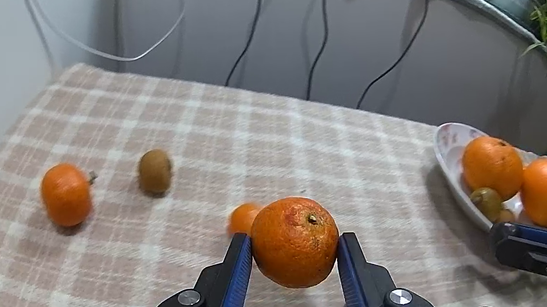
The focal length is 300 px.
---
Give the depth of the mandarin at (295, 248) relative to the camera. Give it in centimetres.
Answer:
10.7cm
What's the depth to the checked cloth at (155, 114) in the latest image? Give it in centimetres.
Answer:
23.4cm
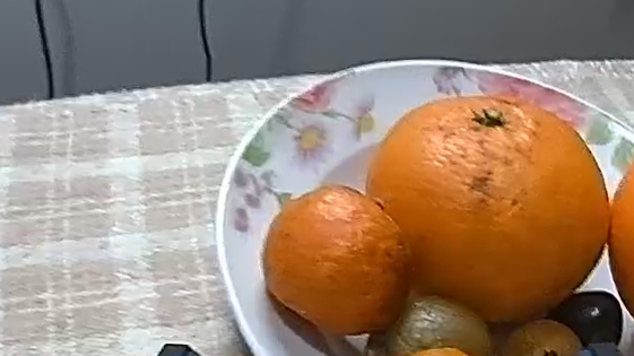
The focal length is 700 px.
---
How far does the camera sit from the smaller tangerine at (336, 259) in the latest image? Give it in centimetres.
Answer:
15.8cm
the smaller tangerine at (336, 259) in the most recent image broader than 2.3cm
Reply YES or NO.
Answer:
YES
